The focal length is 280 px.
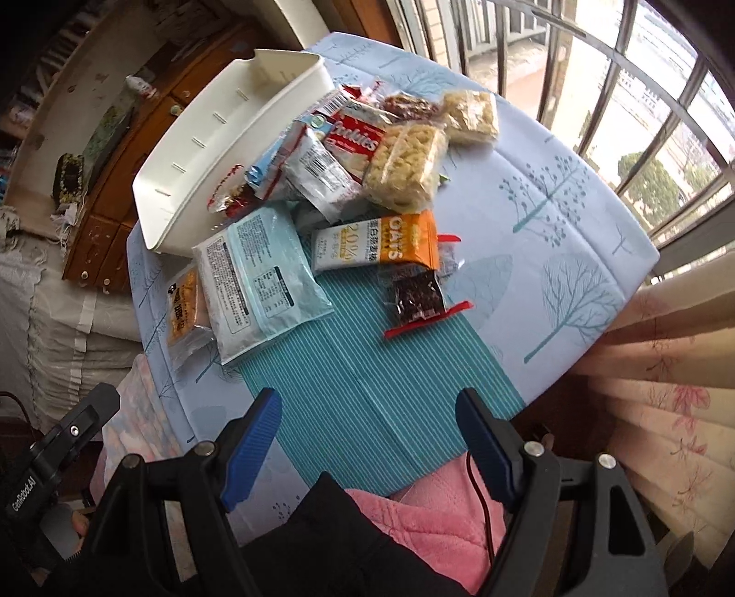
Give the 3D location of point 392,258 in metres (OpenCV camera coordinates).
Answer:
(0.020, -0.048, 0.230)

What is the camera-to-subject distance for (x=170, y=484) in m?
0.060

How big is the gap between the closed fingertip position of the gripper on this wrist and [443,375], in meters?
0.126

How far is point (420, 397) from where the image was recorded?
0.240 metres

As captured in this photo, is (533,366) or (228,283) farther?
(228,283)

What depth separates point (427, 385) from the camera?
0.785ft

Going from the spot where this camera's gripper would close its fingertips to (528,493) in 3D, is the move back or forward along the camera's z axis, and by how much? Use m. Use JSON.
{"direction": "back", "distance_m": 0.073}

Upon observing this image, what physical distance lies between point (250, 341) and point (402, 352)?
0.150m

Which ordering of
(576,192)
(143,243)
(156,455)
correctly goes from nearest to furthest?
(576,192) < (143,243) < (156,455)

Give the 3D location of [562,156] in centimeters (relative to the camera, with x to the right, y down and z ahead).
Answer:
(21.1, -17.4, 21.4)

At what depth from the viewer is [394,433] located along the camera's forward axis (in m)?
0.241

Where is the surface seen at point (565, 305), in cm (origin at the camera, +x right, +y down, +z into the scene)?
(17.8, -1.0, 20.8)

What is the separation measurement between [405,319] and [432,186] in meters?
0.116

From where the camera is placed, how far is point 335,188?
229 mm

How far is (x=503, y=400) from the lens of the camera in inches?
8.56

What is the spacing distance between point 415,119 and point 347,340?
25.1 centimetres

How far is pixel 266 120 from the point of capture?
0.244 m

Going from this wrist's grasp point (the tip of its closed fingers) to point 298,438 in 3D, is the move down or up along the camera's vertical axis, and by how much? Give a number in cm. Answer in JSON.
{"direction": "down", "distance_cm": 9.2}

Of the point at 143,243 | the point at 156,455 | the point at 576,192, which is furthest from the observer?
the point at 156,455

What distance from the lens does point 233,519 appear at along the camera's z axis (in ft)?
0.948

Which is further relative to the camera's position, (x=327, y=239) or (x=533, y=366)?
(x=327, y=239)

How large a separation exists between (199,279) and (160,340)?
18.0 cm

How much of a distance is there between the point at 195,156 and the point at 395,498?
2.007 feet

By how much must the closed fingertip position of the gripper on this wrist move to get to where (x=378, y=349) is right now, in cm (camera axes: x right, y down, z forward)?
(0.8, -0.6, 12.6)

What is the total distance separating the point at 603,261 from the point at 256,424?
30.4cm

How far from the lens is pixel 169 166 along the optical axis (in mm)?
363
